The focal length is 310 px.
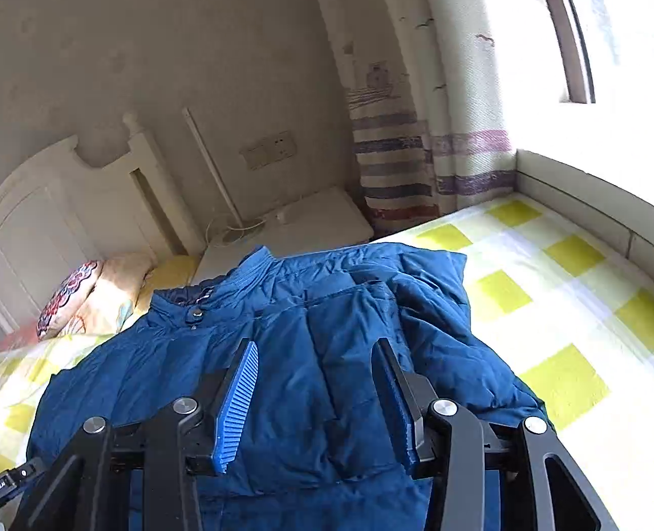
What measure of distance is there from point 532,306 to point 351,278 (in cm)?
16.3

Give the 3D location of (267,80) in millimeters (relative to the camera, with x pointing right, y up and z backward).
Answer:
(-182, 585, -849)

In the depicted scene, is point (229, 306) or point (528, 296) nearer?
point (528, 296)

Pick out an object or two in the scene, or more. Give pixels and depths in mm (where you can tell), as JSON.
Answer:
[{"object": "white nightstand", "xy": [307, 225], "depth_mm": 852}, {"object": "striped curtain", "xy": [413, 154], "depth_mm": 688}, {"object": "bright window", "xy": [642, 22]}, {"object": "jacket", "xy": [292, 341], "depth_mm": 214}, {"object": "white headboard", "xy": [59, 220], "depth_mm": 892}]

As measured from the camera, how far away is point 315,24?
2.531 ft

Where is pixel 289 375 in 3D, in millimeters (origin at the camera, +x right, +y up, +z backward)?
(-23, -70, -189)

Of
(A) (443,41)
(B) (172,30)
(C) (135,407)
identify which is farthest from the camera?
(B) (172,30)

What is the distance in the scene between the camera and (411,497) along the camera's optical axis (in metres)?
0.123

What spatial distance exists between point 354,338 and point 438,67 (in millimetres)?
337

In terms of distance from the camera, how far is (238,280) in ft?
1.149

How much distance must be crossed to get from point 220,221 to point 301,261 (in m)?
0.779

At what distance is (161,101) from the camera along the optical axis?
32.21 inches

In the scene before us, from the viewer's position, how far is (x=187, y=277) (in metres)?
0.878

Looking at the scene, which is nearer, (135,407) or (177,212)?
(135,407)

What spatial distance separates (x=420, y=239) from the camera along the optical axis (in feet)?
1.177

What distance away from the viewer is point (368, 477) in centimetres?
13.9

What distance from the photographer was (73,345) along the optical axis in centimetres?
41.6

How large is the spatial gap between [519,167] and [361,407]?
380mm
